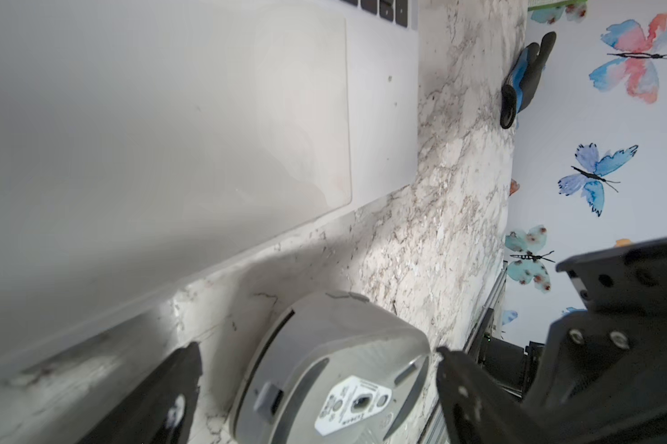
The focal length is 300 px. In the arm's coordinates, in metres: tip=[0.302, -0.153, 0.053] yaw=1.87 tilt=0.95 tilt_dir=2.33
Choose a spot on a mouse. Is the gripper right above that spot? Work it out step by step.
Mouse: pixel (331, 375)
Going straight down, the gripper lands at: (269, 338)
Offset right in the picture ≈ 0.010 m
Offset up in the picture ≈ -0.011 m
Picture right, in the arm's axes = (cos(yaw), sin(yaw)) = (cos(1.87), sin(1.87)) = (-0.295, 0.956)
Picture up, in the arm's axes = (-sin(yaw), cos(yaw)) = (-0.956, -0.295)
Move = offset right × picture right + offset up × picture up = 0.010 × (-0.295, 0.956) + (-0.011) × (-0.956, -0.295) = (0.008, 0.013) m
New position = tip + move = (0.302, -0.153) + (0.008, 0.013) = (0.310, -0.140) m
Distance to move = √(0.008² + 0.013²) = 0.015 m
Lined up (within 0.02 m)? 0.015 < 0.02, so yes
